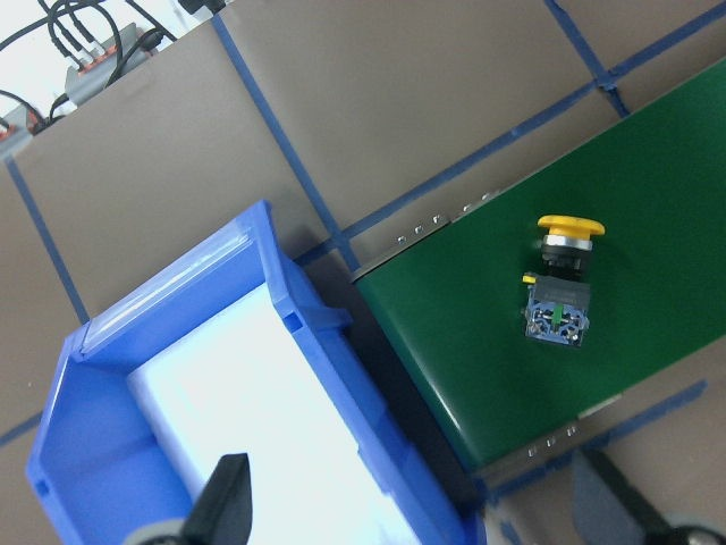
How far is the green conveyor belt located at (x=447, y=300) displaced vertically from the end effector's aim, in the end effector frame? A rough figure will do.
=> Up: 2cm
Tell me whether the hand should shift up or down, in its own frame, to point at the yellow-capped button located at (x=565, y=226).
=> Up
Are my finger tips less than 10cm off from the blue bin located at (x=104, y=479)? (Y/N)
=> N
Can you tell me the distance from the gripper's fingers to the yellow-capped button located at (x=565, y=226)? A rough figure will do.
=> 23cm
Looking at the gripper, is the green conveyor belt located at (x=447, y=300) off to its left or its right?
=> Right
